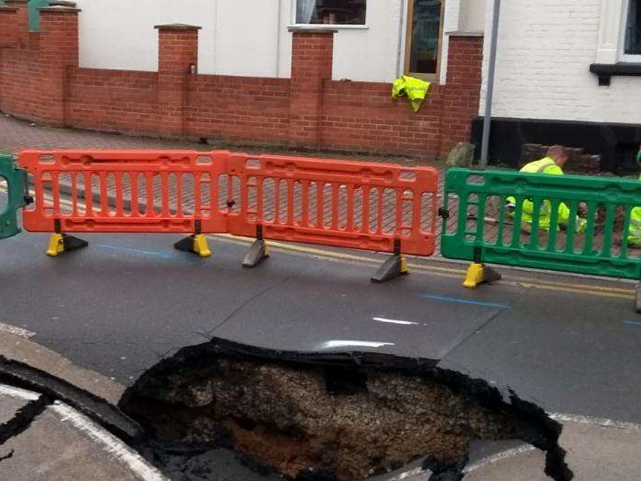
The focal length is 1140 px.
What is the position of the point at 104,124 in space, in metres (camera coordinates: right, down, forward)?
(-3.85, -2.06, 20.18)

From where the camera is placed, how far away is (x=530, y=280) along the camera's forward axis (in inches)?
416

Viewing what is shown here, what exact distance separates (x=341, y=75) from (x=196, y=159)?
494 inches

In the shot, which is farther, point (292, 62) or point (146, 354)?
point (292, 62)

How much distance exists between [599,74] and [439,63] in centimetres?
662

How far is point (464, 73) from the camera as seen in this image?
669 inches

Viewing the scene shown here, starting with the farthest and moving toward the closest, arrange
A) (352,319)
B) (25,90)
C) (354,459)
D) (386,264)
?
(25,90) > (386,264) > (352,319) > (354,459)

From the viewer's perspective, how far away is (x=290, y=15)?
23.7m

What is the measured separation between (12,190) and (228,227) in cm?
212

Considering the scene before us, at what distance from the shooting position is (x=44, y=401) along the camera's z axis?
7059 mm

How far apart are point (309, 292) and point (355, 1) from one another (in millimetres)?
14534

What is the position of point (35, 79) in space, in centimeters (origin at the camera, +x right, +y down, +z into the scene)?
(-526, -296, 2082)

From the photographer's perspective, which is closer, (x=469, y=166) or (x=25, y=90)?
(x=469, y=166)

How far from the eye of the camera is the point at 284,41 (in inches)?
935

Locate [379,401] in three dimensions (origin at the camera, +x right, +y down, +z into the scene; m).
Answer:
(0.40, 1.10, 7.80)

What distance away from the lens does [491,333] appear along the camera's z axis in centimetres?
872

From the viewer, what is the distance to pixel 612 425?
6.96 meters

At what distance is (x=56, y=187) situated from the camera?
1113cm

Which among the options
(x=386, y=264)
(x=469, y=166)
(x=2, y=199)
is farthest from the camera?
(x=469, y=166)

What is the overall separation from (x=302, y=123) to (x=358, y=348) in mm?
10557

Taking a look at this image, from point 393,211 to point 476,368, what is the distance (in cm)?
522

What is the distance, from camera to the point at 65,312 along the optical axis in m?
9.21

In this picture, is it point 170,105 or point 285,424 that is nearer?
point 285,424
